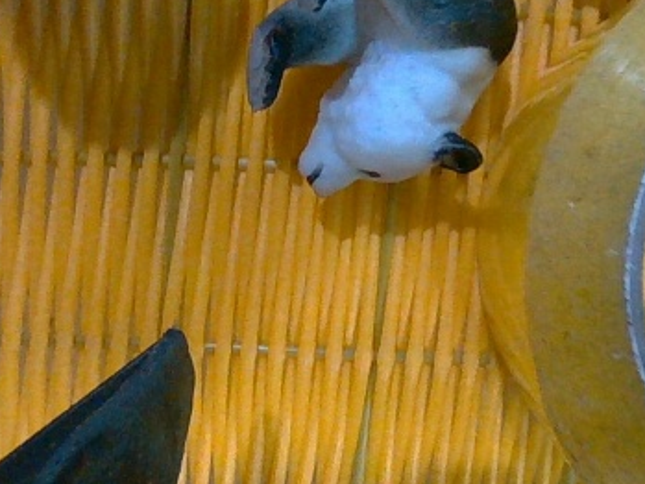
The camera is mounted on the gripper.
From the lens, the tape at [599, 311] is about 10.0 cm away.
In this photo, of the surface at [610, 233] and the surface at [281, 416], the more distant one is the surface at [281, 416].
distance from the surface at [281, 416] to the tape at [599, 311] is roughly 8.0 cm
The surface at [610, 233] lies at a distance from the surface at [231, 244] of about 8.1 cm.
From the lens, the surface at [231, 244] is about 15.6 cm away.
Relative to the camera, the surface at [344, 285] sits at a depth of 15.5 cm.
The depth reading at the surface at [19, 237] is 15.9 cm.
